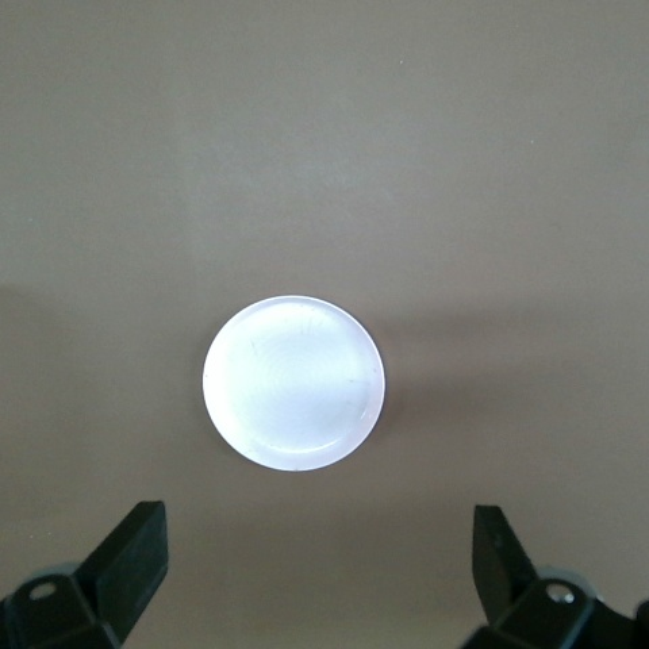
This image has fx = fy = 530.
lateral correction for the pink plate near (291, 384)	left
forward gap from the jaw tips along the approach axis to the pink plate near (291, 384) (centimeters)	38.4
